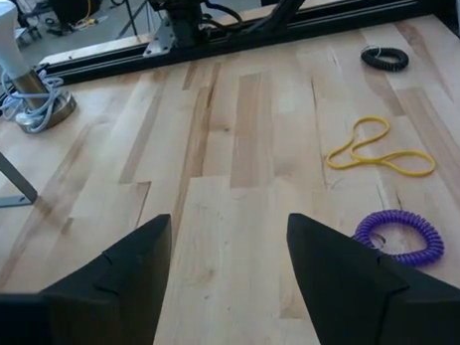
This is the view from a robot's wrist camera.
### With 12 o'clock as straight ahead, which is closer to the direction of the purple coil at (x=419, y=258) for a viewer in front of the camera looking back at it: 3 o'clock or 9 o'clock?
9 o'clock.

### Dragging both straight at the camera, does the black coil at (x=375, y=53) reach it before the purple coil at (x=419, y=258)?
No.

### Would the black coil at (x=375, y=53) survive a crop that discards the left half of the image?
Yes.

### Suppose the image is cut in two down the middle and only the left piece is saved. Is the black coil at (x=375, y=53) in the saved piece?
No.

### Would you agree or disagree with calling it a mistake to say the purple coil at (x=419, y=258) is right of the gripper from the camera's view?
Disagree.

